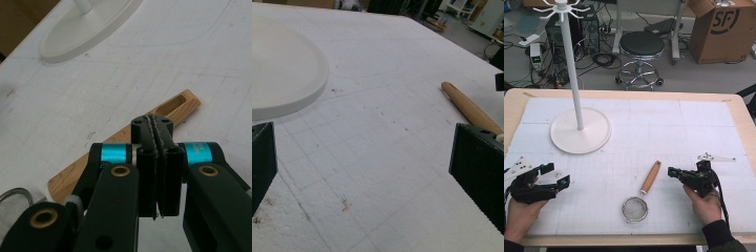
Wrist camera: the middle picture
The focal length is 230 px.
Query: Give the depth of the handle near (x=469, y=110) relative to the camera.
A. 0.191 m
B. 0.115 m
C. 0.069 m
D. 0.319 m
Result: D
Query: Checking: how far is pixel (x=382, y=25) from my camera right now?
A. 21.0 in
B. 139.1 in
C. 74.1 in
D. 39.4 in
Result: A
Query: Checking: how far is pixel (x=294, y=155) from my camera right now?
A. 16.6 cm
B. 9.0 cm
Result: A
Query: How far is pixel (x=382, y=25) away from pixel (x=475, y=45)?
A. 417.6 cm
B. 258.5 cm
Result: A
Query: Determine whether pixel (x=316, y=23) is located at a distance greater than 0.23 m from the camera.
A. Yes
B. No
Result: A
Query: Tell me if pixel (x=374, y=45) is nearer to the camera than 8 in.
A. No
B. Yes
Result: A
